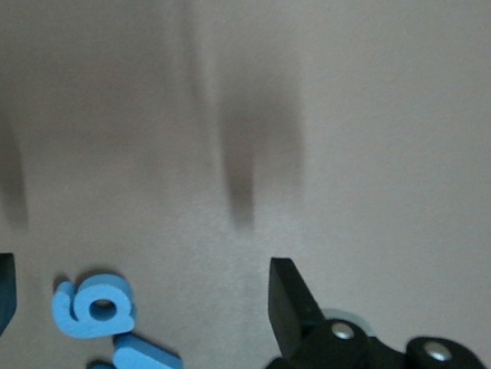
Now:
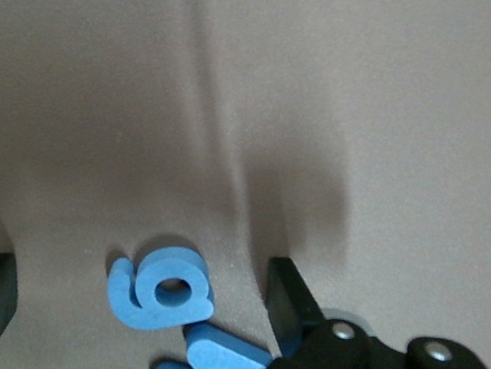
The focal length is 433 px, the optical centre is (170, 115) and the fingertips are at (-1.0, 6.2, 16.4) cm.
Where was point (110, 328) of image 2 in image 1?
[55, 336]
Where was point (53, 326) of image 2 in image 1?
[11, 333]
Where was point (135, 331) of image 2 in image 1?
[74, 339]
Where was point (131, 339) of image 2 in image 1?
[72, 345]
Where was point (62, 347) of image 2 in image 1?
[17, 349]
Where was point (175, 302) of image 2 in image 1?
[105, 317]
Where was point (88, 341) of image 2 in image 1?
[38, 345]
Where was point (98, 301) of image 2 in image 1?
[46, 314]
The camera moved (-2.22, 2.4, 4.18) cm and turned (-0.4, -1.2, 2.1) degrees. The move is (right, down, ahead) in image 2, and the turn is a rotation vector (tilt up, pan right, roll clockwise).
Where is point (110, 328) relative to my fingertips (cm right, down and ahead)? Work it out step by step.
Match in image 1: (55, 336)
Lens distortion: small
Corrected for the turn = (55, 336) rotated by (0.4, 1.2, -2.1) degrees = (73, 335)
Disparity in x = 73 − 110 = -37 px
Pixels from centre = 73 − 170 = -97 px
Depth = (focal length × move right − pixels from centre × move ahead) ÷ disparity = (433 × (-2.22) − (-97) × 4.18) ÷ (-37) = (-961.26 − (-405.46)) ÷ (-37) = -555.8 ÷ (-37) = 15.0 cm
Right of the camera = (x − centre x) × depth ÷ focal length = (110 − 170) × 15.0 ÷ 433 = -2.1 cm
Down from the camera = (y − centre y) × depth ÷ focal length = (328 − 115) × 15.0 ÷ 433 = 7.4 cm
From the fingertips = (right, down, depth) − fingertips = (-2.1, 7.4, 15.0) − (-1.0, 6.2, 16.4) = (-1.1, 1.2, -1.4) cm
Between the fingers? maybe
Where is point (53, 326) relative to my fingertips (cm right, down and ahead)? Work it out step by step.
Match in image 1: (11, 333)
Lens distortion: small, but the parallax is too slight for a reliable depth
Depth ≈ 14.8 cm
Right of the camera = (x − centre x) × depth ÷ focal length = (53 − 170) × 14.8 ÷ 433 = -4.0 cm
Down from the camera = (y − centre y) × depth ÷ focal length = (326 − 115) × 14.8 ÷ 433 = 7.2 cm
From the fingertips = (right, down, depth) − fingertips = (-4.0, 7.2, 14.8) − (-1.0, 6.2, 16.4) = (-3.0, 1.0, -1.6) cm
Between the fingers? maybe
